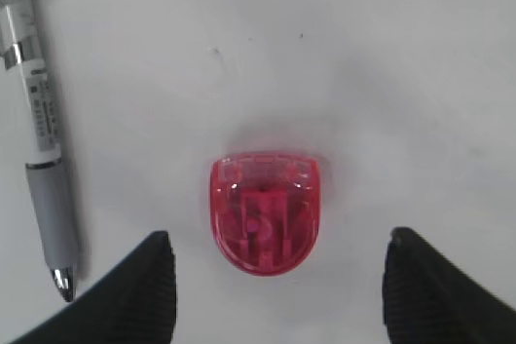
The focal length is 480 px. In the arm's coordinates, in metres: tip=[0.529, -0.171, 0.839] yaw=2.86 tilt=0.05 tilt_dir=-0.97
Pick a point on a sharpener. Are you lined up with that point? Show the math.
Sharpener: pixel (264, 211)
Spot straight below the gripper: (278, 177)
Offset right in the image ~ -0.004 m
Offset up in the image ~ -0.011 m
Image right, in the arm's axes = (cos(yaw), sin(yaw)) = (cos(2.86), sin(2.86)) = (-0.961, 0.278)
Image up, in the arm's axes = (-sin(yaw), cos(yaw)) = (-0.278, -0.961)
Move = offset right * image right + offset up * image up = -0.004 * (-0.961, 0.278) + (-0.011) * (-0.278, -0.961) = (0.007, 0.009) m
New position = tip + move = (0.529, -0.171) + (0.007, 0.009) = (0.536, -0.162) m
Length of the move = sqrt(0.007**2 + 0.009**2) = 0.011 m
Lined up (within 0.02 m)? 0.011 < 0.02, so yes
